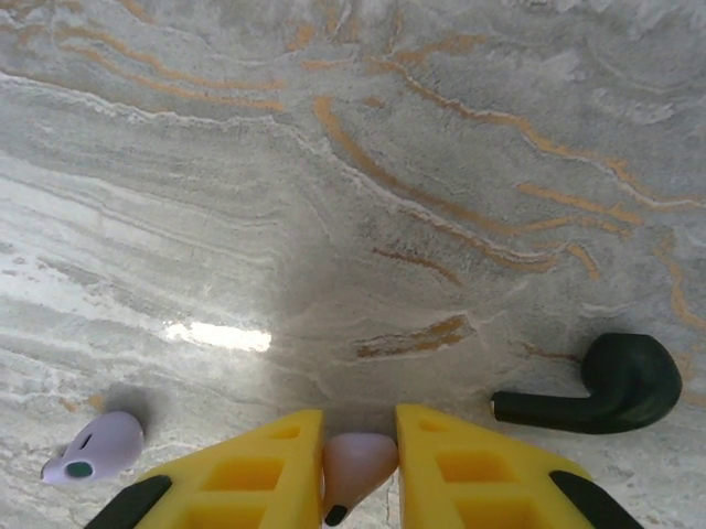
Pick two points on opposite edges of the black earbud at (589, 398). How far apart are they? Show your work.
True size ≈ 2.6 cm
Opposite edges: (538, 427), (670, 355)
Size in pixels = √((670 - 538)² + (427 - 355)²) = 150 px
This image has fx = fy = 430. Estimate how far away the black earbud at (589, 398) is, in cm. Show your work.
Depth = focal length × true size / size in pixels = 430 × 2.6 / 150 = 7.5 cm
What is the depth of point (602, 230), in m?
0.078
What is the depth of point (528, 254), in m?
0.080
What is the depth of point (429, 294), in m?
0.085
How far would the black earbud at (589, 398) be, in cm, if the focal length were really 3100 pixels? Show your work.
Depth = focal length × true size / size in pixels = 3100 × 2.6 / 150 = 53.7 cm
